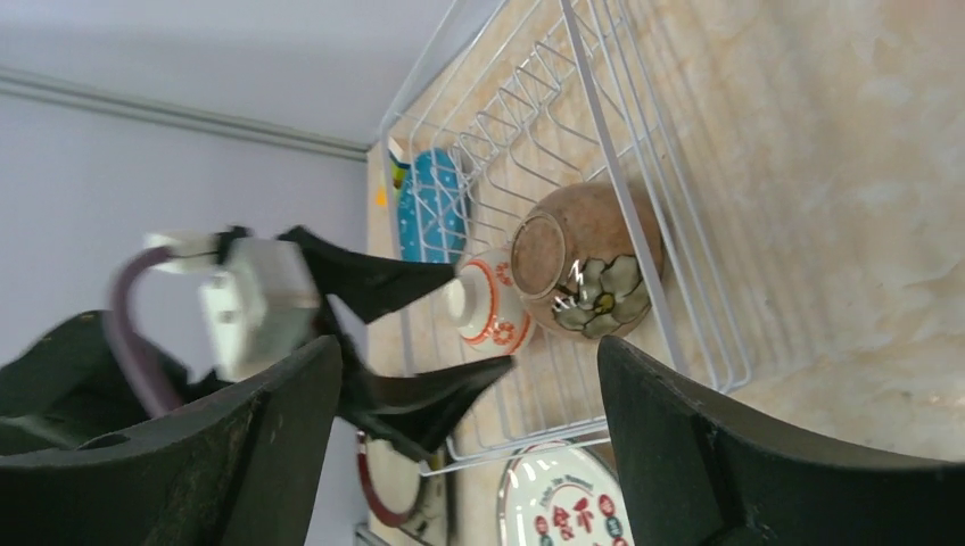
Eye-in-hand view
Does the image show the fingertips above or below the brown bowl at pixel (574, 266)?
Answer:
below
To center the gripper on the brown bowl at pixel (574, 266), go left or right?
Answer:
right
